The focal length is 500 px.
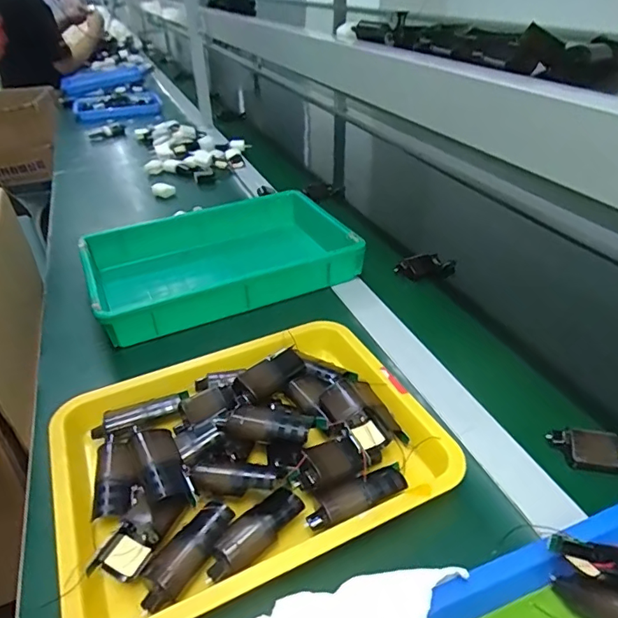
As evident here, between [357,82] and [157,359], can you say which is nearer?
[157,359]

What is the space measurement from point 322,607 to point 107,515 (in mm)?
190

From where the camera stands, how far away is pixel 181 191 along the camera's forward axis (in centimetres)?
112.2

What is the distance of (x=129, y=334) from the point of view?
0.620 m

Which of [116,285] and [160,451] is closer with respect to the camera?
[160,451]

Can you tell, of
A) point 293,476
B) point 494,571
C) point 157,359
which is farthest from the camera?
point 157,359

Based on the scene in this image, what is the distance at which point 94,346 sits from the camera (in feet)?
2.121

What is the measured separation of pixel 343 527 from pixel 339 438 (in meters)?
0.094

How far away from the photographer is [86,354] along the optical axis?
0.649 metres

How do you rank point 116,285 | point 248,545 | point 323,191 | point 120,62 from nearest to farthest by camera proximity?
point 248,545 < point 116,285 < point 323,191 < point 120,62

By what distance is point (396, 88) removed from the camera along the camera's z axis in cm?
141.7

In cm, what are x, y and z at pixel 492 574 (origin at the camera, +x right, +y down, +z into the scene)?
(12.7, 18.4, 34.5)

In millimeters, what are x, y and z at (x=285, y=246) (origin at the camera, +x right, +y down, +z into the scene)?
(-34, -92, 739)

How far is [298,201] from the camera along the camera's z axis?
877 millimetres

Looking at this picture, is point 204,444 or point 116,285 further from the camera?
point 116,285

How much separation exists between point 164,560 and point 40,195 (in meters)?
1.909

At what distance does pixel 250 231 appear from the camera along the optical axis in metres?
0.884

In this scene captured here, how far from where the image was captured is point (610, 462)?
45.9 cm

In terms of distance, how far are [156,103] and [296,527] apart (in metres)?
1.670

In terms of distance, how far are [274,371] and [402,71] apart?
3.539 ft

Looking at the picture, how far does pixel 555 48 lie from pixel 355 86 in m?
1.025

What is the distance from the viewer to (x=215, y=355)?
56.4 cm

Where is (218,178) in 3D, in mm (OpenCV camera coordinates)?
(-211, -305, 1165)
